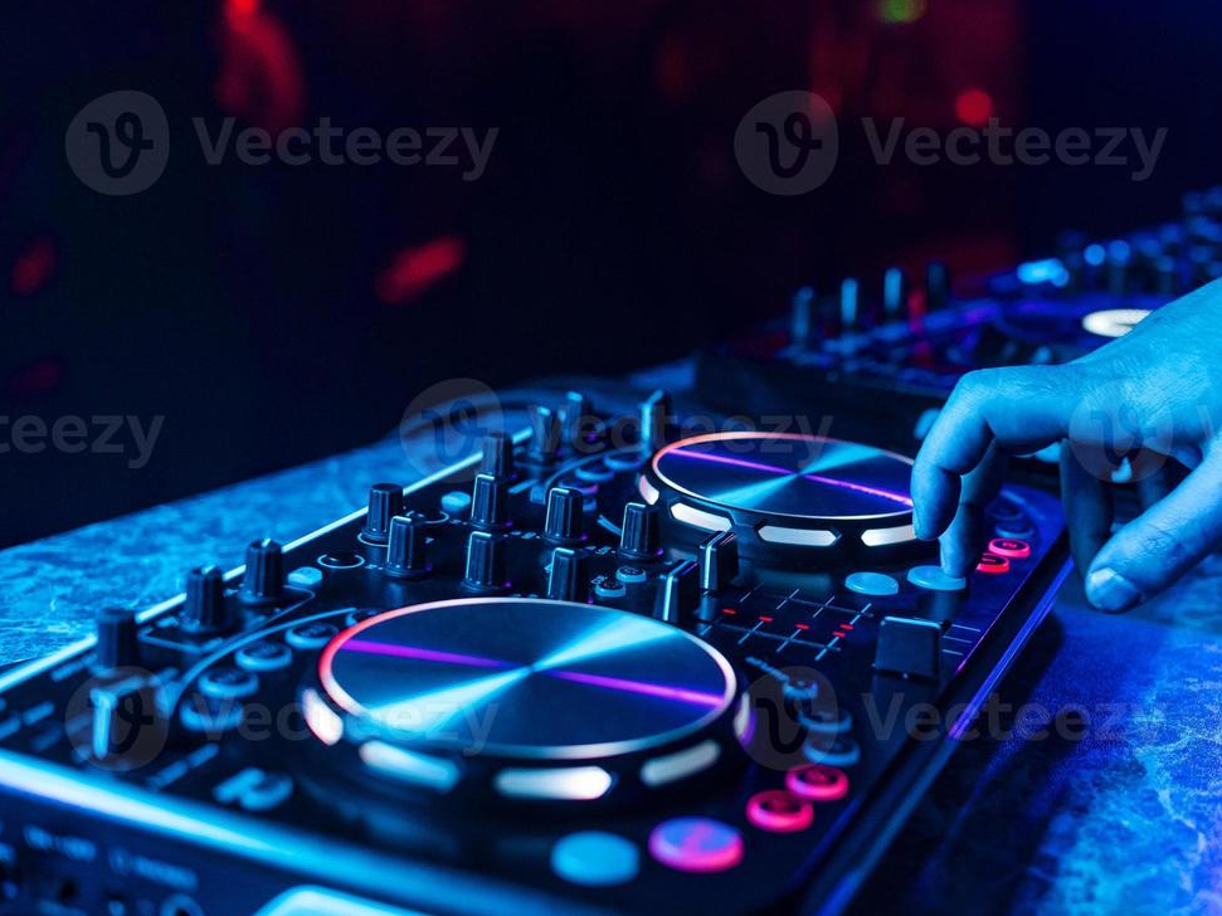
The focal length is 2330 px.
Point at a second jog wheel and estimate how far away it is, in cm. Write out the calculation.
Location: (524, 702)
Edge pixels: (302, 695), (745, 709)
Span in the image = √((745 - 302)² + (709 - 695)²) = 443 px
Real span ≈ 13.4 cm
Depth = focal length × real span / span in the image = 2330 × 13.4 / 443 = 70.5 cm
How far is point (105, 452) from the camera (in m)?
1.033
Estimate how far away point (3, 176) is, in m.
0.966
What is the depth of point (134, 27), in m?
1.002
